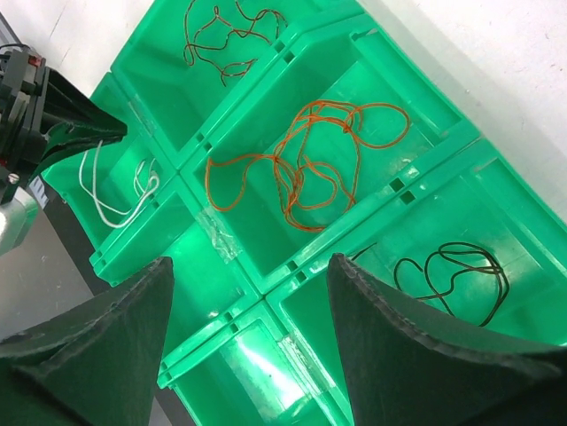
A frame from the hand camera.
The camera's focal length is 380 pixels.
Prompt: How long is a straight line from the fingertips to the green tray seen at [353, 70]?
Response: 22.5 cm

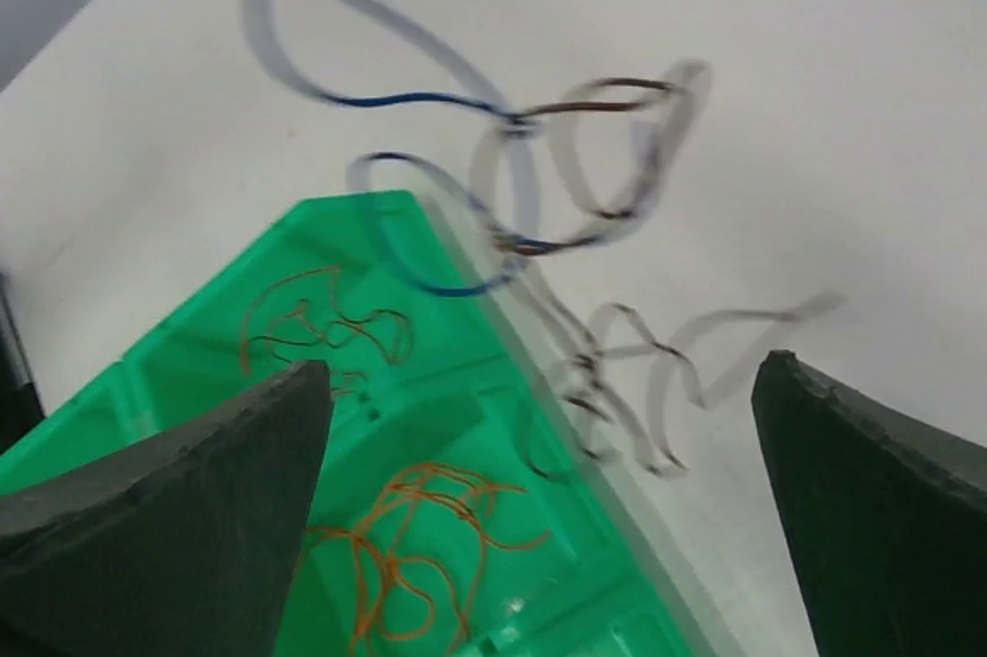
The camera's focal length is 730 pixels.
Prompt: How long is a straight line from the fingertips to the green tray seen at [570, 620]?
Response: 19.0 cm

